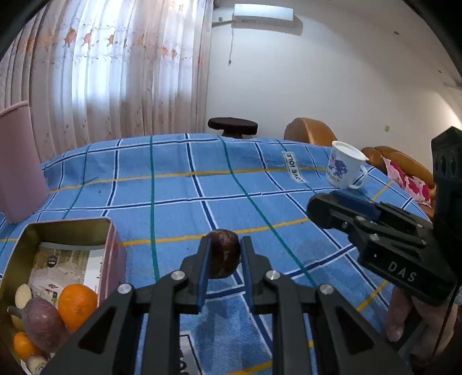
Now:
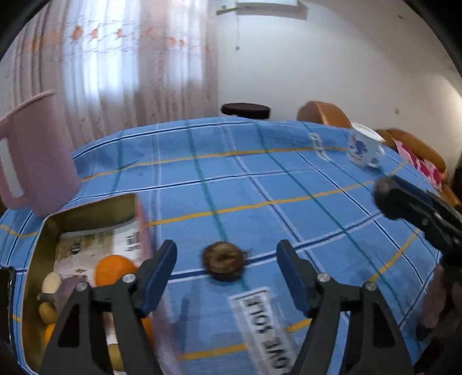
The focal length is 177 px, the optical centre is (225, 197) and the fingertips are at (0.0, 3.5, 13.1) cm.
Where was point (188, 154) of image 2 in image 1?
[146, 172]
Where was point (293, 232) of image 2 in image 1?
[236, 271]
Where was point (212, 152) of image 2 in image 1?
[171, 171]
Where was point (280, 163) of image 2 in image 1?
[243, 186]
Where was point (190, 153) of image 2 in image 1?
[149, 172]
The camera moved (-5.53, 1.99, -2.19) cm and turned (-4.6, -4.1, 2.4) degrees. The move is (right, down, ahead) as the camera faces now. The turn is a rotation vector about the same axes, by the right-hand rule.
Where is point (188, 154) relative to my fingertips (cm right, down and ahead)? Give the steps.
Same point in image 1: (146, 172)
Lens distortion: too large to triangulate
Depth by eye ≈ 34.4 cm
Right of the camera ≈ -7.6 cm
Down from the camera ≈ -8.7 cm
From the fingertips = (right, down, depth) - fingertips = (-7.6, -8.7, 34.4) - (0.0, 3.5, 13.1) = (-7.6, -12.2, 21.3) cm
Would the fingertips close on that exact spot? no
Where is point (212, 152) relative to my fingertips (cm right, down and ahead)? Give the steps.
Same point in image 1: (171, 171)
Lens distortion: too large to triangulate
Depth by eye ≈ 35.4 cm
Right of the camera ≈ -2.7 cm
Down from the camera ≈ -9.2 cm
From the fingertips = (right, down, depth) - fingertips = (-2.7, -9.2, 35.4) - (0.0, 3.5, 13.1) = (-2.7, -12.7, 22.3) cm
Would the fingertips close on that exact spot? no
